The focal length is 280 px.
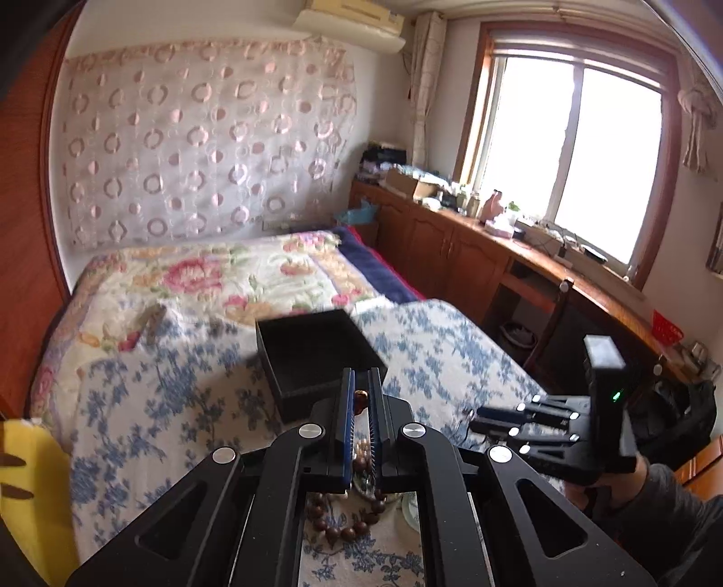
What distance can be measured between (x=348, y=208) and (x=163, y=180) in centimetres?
154.3

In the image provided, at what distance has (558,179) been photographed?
1.27 metres

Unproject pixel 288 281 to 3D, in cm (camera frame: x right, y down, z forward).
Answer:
(-29.3, -10.5, 109.2)

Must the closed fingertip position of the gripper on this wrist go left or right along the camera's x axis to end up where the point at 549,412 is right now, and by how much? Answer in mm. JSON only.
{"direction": "right", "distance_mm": 196}

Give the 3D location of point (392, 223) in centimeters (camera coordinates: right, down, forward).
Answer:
(22.7, -60.0, 192.3)

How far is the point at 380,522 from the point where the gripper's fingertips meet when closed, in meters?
0.19

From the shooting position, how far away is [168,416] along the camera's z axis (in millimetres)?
251

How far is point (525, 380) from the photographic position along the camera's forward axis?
0.41 metres

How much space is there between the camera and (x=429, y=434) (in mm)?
73

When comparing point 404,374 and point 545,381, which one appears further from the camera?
point 545,381

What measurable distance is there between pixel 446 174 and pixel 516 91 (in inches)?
36.00

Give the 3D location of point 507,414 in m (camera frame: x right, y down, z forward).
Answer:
(0.150, 0.110, 0.243)

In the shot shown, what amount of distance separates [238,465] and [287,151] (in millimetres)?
2164

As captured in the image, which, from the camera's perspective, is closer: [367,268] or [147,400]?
[147,400]

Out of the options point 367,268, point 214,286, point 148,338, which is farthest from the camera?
point 367,268

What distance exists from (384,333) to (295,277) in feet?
2.50

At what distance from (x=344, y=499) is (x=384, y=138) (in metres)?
2.52

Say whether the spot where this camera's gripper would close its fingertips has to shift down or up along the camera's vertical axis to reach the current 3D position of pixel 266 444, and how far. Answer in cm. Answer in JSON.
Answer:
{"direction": "down", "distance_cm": 11.2}

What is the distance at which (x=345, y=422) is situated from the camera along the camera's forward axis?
0.08 meters

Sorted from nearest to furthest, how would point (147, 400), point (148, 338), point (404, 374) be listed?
point (147, 400), point (404, 374), point (148, 338)

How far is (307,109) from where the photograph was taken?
64.94 inches

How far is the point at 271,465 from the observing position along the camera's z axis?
2.40 inches

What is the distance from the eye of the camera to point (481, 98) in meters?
1.47

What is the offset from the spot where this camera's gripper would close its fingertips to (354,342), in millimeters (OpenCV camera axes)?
(-8, 13, 244)

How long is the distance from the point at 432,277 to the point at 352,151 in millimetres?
1260

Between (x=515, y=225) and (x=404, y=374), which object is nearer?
(x=404, y=374)

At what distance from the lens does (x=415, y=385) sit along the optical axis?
0.37 meters
